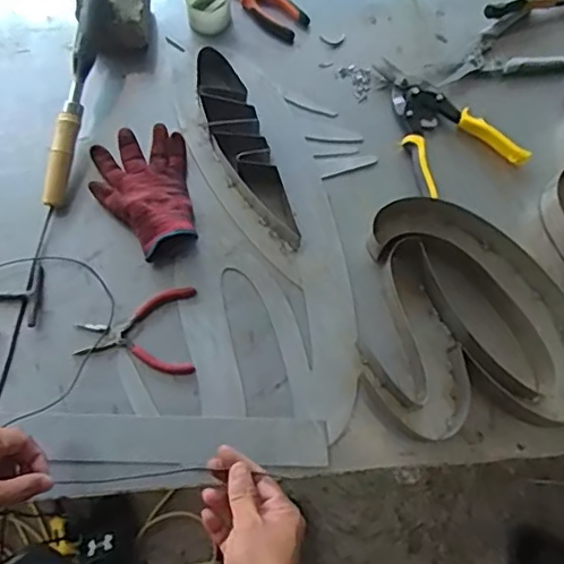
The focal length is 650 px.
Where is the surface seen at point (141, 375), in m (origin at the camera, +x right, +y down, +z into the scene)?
(-0.170, 0.111, 0.784)

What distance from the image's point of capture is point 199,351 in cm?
79.4

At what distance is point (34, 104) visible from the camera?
87.5 cm

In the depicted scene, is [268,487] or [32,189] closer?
[268,487]

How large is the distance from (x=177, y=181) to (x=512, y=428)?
19.83 inches

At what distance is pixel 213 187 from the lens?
0.857 m

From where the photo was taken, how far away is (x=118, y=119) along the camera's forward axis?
891 mm

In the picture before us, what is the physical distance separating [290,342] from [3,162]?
0.451 meters

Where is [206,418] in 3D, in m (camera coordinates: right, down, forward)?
(-0.089, 0.158, 0.772)

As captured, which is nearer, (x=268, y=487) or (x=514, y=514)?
(x=268, y=487)

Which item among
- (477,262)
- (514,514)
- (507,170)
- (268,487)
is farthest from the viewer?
(514,514)

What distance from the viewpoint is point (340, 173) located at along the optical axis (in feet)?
2.858

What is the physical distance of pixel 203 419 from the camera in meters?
0.773

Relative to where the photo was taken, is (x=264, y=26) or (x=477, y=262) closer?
(x=477, y=262)

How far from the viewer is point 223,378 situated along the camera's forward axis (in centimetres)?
78.6

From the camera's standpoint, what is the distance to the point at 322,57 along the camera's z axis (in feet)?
3.030

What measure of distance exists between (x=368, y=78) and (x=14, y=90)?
50.5 cm

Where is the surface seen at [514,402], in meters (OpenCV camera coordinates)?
(0.268, 0.137, 0.789)

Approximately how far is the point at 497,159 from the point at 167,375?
516 millimetres

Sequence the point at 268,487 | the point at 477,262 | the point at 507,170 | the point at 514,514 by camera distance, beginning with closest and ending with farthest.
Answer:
1. the point at 268,487
2. the point at 477,262
3. the point at 507,170
4. the point at 514,514

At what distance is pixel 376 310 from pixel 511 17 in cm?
47.9

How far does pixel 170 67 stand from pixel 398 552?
109.2 cm

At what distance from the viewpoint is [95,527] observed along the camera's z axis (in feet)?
4.558
